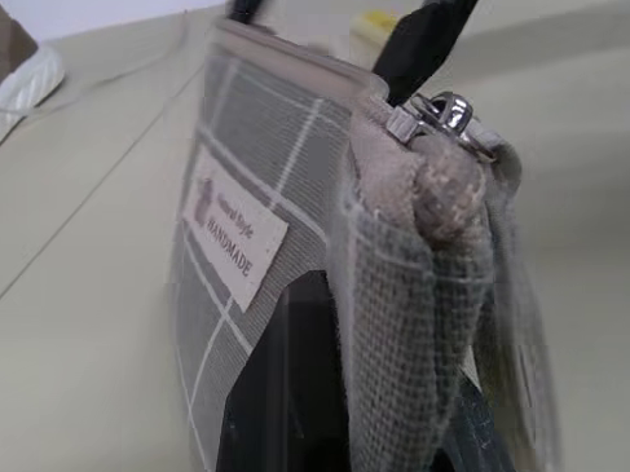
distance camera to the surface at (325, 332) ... 2.7 inches.
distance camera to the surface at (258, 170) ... 5.4 inches.
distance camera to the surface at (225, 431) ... 2.5 inches.
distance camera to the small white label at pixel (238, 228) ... 5.4 inches.
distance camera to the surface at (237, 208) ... 5.6 inches.
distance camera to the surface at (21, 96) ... 18.7 inches.
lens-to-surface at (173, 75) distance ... 18.7 inches.
